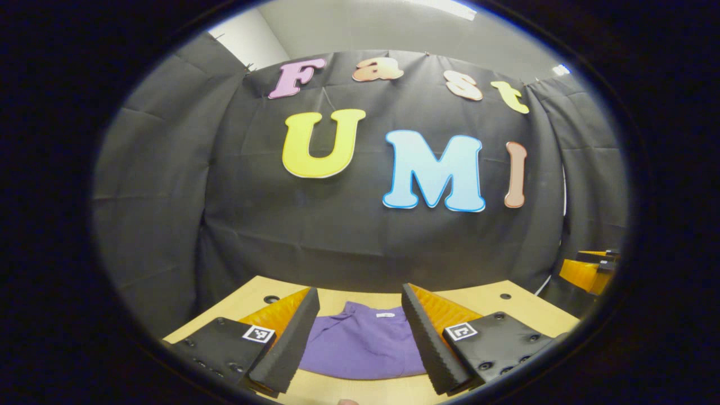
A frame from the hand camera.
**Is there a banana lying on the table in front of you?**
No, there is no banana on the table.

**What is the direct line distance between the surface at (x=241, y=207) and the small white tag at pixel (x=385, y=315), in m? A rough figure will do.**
0.80 m.

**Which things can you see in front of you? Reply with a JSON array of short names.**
["wooden table", "purple garment", "black curtain", "colorful letters", "gripper jaws"]

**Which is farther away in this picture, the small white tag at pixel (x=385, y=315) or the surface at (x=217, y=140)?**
The surface at (x=217, y=140).

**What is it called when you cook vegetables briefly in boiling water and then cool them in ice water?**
Blanching

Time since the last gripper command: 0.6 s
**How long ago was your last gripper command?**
The last gripper command was 0.6 s ago.

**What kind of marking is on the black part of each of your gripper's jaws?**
Each one has a square black-and-white marker on it, like a printed tag code.

